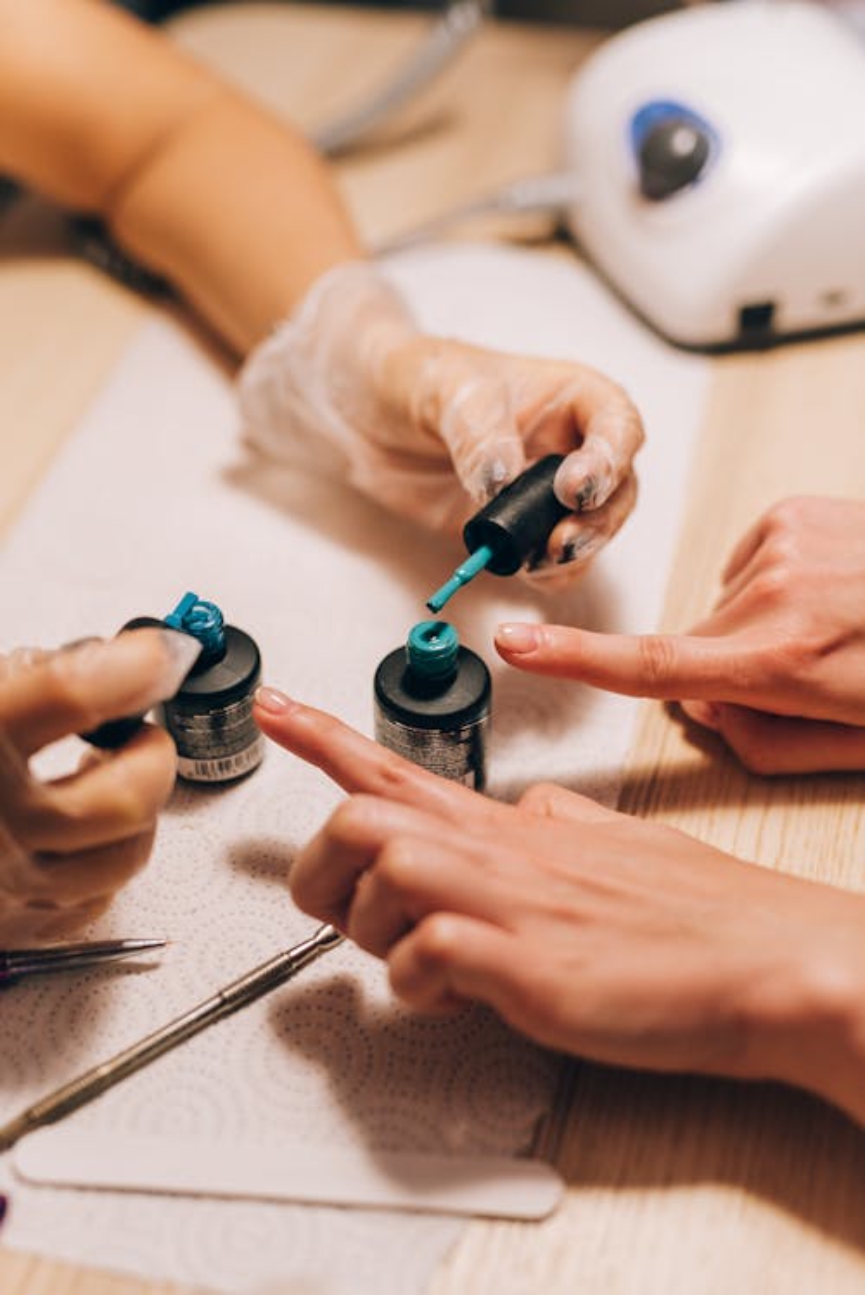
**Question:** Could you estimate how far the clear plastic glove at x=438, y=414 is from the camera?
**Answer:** 70.3cm

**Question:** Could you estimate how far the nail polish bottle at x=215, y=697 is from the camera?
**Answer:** 62.3cm

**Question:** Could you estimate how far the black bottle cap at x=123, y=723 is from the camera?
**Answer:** 56.7cm

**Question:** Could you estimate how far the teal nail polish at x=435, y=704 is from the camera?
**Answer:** 61.3cm

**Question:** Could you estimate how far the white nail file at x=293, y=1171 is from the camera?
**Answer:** 55.1cm

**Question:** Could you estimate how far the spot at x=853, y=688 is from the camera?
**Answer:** 62.5cm

